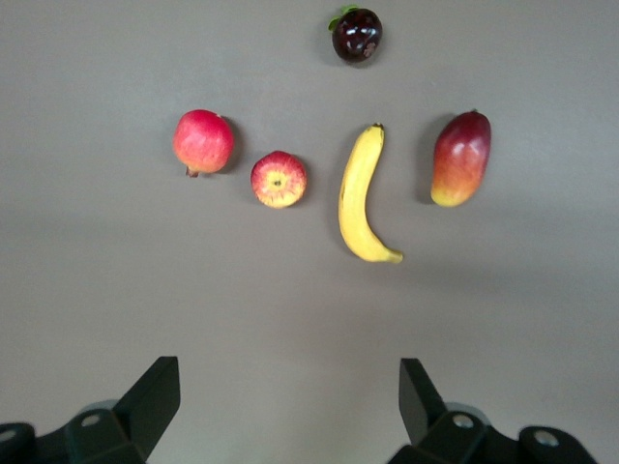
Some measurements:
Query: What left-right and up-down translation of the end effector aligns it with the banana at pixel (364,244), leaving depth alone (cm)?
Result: 8.0 centimeters right and 2.1 centimeters up
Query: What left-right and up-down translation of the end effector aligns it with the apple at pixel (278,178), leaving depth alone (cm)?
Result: 3.3 centimeters left and 10.7 centimeters up
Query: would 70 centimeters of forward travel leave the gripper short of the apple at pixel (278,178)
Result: no
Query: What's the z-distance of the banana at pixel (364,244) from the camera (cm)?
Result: 51.1 centimeters
